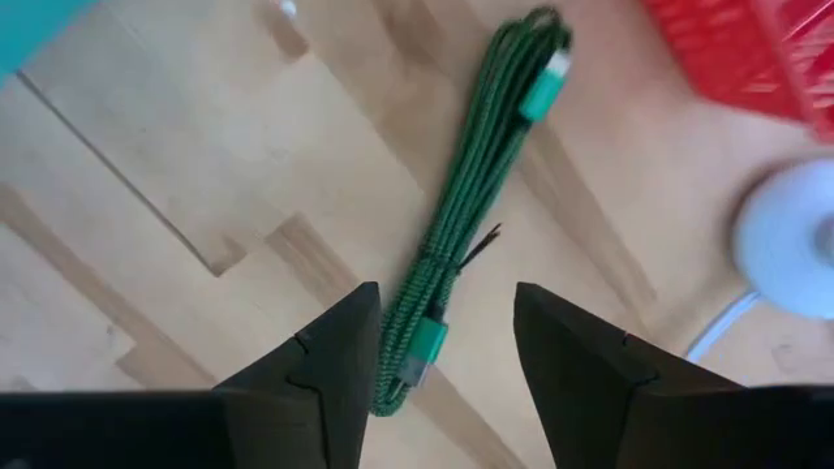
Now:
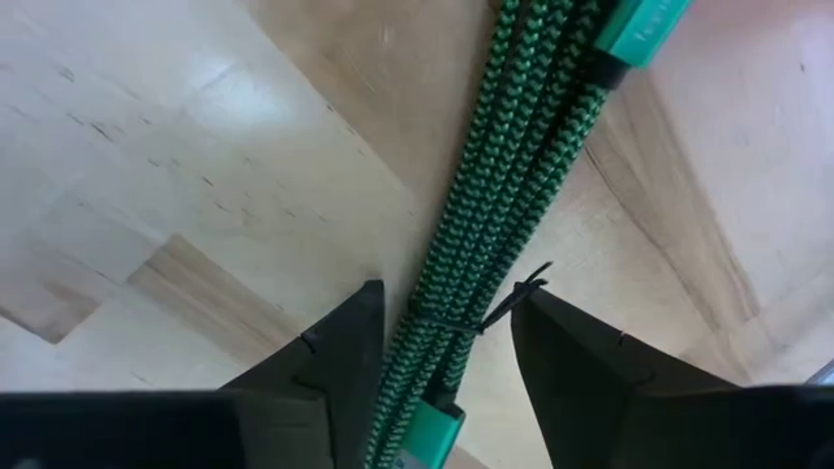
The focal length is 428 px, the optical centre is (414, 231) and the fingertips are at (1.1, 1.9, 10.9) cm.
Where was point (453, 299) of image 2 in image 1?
[444, 247]
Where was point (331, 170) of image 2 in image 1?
[383, 178]
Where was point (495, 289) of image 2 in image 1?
[470, 241]
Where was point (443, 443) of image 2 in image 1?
[435, 344]
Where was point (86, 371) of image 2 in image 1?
[229, 298]
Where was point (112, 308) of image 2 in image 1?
[254, 256]
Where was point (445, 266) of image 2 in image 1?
[440, 225]
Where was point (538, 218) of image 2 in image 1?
[493, 198]
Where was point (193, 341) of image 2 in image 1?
[294, 283]
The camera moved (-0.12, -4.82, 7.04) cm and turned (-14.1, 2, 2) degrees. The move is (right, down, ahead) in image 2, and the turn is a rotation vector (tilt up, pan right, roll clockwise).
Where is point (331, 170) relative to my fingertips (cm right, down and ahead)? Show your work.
Match in image 1: (383, 178)
Lens distortion: small
Corrected for the turn = (383, 178) rotated by (14.1, -2, -2) degrees = (362, 66)
Shift in y = 66 - 170 = -104 px
Pixels from centre = 66 - 231 = -165 px
Depth = (focal length × move down - pixels from centre × move ahead) / shift = (428 × (-4.82) - (-165) × 7.04) / (-104) = (-2062.96 - (-1161.6)) / (-104) = -901.36 / (-104) = 8.7 cm
Right of the camera = (x - centre x) × depth / focal length = (331 - 414) × 8.7 / 428 = -1.7 cm
Down from the camera = (y - centre y) × depth / focal length = (170 - 231) × 8.7 / 428 = -1.2 cm
Offset = (right, down, depth) - fingertips = (-1.7, -1.2, 8.7) - (1.1, 1.9, 10.9) = (-2.8, -3.1, -2.2) cm
Is that point where the fingertips would close? no
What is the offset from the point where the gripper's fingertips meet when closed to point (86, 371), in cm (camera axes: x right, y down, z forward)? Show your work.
Match in image 1: (229, 298)
Lens distortion: small
Corrected for the turn = (229, 298) rotated by (14.1, -2, -2) degrees = (214, 199)
Shift in y = 199 - 371 = -172 px
Pixels from centre = 199 - 231 = -32 px
Depth = (focal length × move down - pixels from centre × move ahead) / shift = (428 × (-4.82) - (-32) × 7.04) / (-172) = (-2062.96 - (-225.28)) / (-172) = -1837.68 / (-172) = 10.7 cm
Right of the camera = (x - centre x) × depth / focal length = (86 - 414) × 10.7 / 428 = -8.2 cm
Down from the camera = (y - centre y) × depth / focal length = (371 - 231) × 10.7 / 428 = 3.5 cm
Offset = (right, down, depth) - fingertips = (-8.2, 3.5, 10.7) - (1.1, 1.9, 10.9) = (-9.3, 1.6, -0.2) cm
Is that point where the fingertips would close? no
